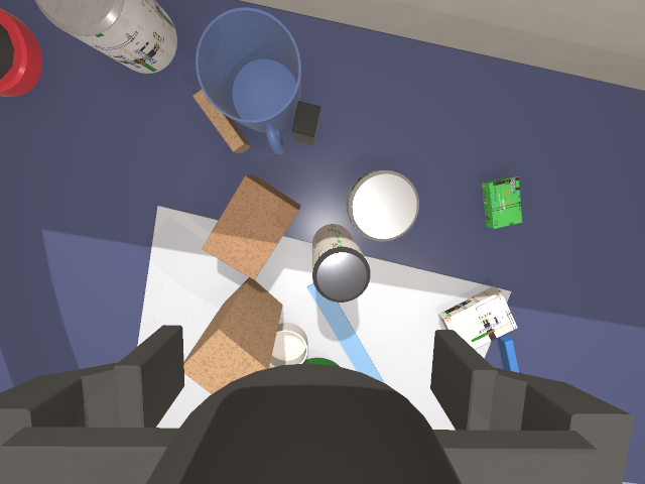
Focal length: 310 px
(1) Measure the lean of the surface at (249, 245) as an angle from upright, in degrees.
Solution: Roughly 90°
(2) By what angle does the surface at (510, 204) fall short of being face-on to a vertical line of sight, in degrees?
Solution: Roughly 0°
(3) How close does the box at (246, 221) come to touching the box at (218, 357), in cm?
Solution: Roughly 2.0 cm
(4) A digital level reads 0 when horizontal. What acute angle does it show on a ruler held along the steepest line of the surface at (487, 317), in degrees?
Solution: Roughly 0°
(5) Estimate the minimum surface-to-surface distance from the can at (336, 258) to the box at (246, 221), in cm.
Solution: Roughly 3.5 cm
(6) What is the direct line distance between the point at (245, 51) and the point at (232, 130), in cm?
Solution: Roughly 8.3 cm
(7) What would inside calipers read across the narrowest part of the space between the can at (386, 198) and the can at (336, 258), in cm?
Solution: Roughly 0.9 cm
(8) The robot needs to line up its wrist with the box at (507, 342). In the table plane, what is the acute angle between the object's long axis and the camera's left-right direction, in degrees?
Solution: Roughly 72°
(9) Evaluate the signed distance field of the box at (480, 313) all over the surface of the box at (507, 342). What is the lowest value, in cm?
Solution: Roughly 1.5 cm
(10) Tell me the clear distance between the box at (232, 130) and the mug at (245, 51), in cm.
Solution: Roughly 0.7 cm
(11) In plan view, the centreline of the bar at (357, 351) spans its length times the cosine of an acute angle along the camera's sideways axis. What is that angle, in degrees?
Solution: Roughly 61°
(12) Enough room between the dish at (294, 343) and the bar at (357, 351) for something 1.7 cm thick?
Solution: Yes
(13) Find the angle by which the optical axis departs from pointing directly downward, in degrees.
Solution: Roughly 13°
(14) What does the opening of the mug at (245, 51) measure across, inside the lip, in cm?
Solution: Roughly 8.6 cm
